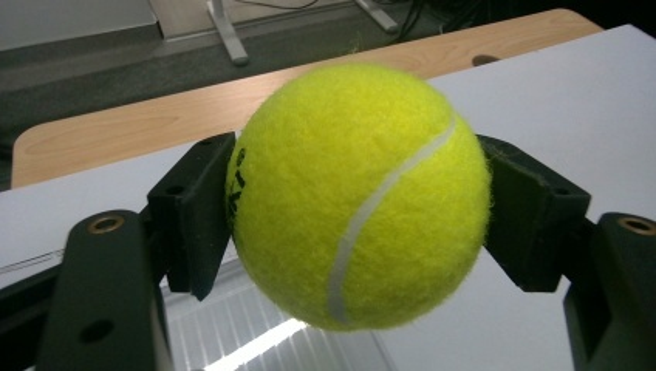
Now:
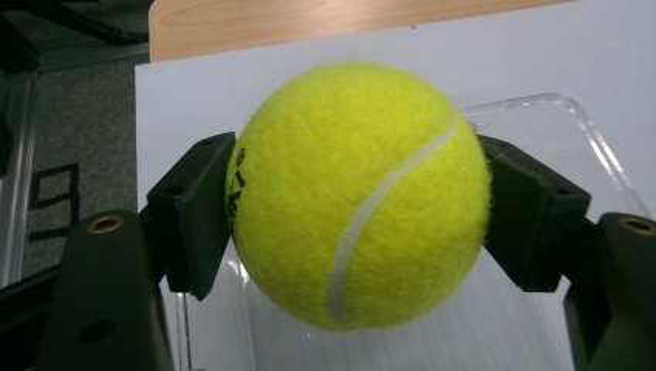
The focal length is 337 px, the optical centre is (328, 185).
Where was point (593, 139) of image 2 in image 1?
hidden
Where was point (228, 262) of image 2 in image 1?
hidden
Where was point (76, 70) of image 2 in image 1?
out of view
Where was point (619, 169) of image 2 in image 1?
hidden
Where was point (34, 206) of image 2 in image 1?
out of view
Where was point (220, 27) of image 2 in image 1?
[83, 149]
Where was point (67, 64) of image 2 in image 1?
out of view
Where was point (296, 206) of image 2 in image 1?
moved
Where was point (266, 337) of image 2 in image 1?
out of view
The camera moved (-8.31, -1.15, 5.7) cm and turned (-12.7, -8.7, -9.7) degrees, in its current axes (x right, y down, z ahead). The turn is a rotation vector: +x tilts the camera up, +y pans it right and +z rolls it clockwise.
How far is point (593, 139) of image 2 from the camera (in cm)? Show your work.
Same point in image 1: hidden, so can't triangulate
Depth ≈ 21.5 cm
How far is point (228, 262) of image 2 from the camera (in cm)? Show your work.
Same point in image 1: hidden, so can't triangulate
Depth ≈ 18.0 cm
